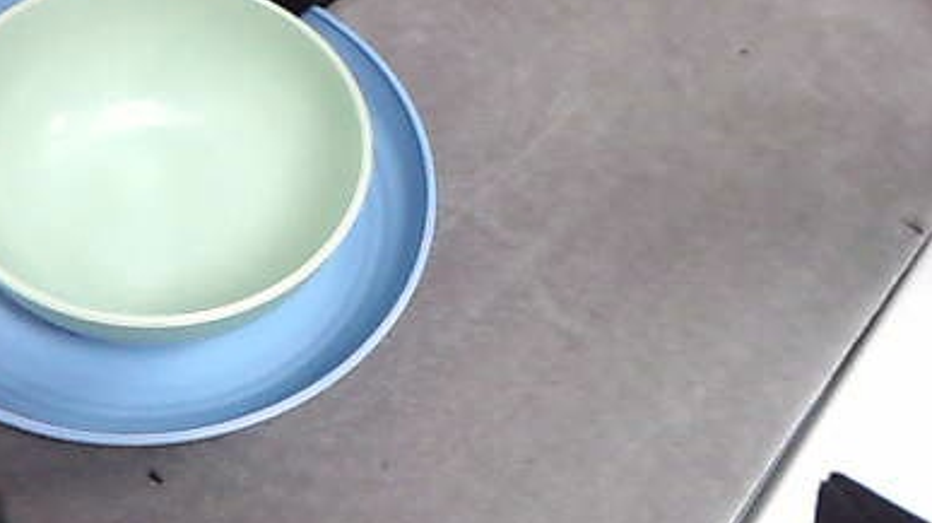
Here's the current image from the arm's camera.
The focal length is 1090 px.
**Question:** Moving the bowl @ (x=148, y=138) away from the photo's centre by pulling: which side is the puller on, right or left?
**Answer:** Left

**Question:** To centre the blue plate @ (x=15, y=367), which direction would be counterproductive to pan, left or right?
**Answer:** Right

